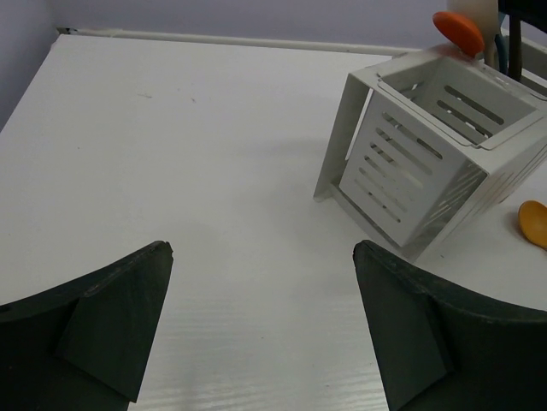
How far ahead along the tool axis is the slotted white plastic caddy from the TCP in centimetres? Reply in plain English. -> 6.8 cm from the fingertips.
Is the orange spoon at (532, 211) sitting left or right of the fingertips? Reply in plain English. -> Right, no doubt.
Is the slotted white plastic caddy on the gripper's line, within 4 cm? Yes or no? -> no
